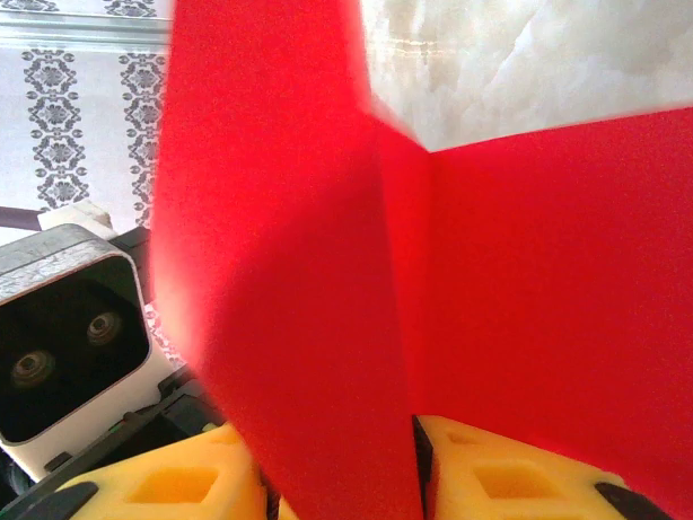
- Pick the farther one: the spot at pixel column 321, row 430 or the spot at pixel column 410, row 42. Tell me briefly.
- The spot at pixel column 410, row 42 sits farther back.
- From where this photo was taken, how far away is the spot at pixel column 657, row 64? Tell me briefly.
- I'd estimate 12.9 centimeters.
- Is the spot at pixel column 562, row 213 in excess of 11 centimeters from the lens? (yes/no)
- Yes.
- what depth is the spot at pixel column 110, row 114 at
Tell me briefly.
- Somewhere near 71.0 centimeters.
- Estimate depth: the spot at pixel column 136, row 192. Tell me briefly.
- It's about 72.0 centimeters away.
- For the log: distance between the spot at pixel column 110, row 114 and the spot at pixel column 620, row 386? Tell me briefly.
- Just about 78.7 centimeters.
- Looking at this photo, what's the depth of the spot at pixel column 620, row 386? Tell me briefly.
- I'd say 14.0 centimeters.
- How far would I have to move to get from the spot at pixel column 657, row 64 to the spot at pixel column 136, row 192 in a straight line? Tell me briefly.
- Estimated: 73.5 centimeters.
